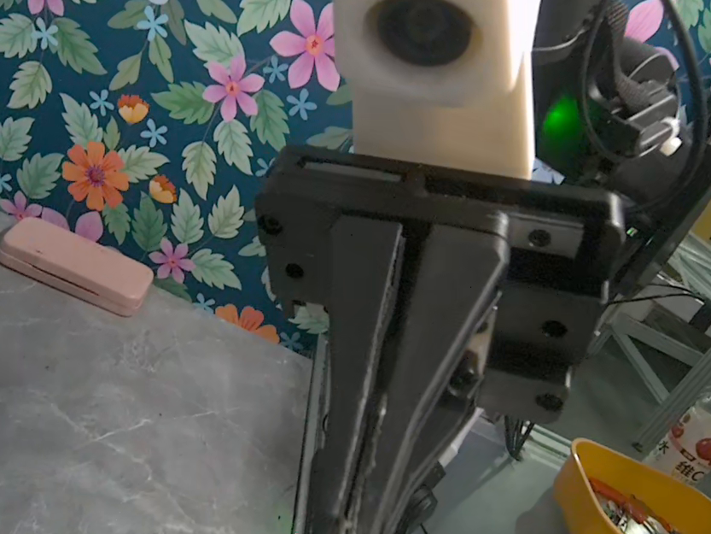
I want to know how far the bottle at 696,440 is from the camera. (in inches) Approx. 33.4 inches.
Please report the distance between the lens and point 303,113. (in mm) Approx. 692 millimeters.
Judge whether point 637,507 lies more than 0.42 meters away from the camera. Yes.
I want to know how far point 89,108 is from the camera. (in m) Approx. 0.690 meters.
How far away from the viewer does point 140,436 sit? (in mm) Approx. 525 millimeters.
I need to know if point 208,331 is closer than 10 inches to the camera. No.
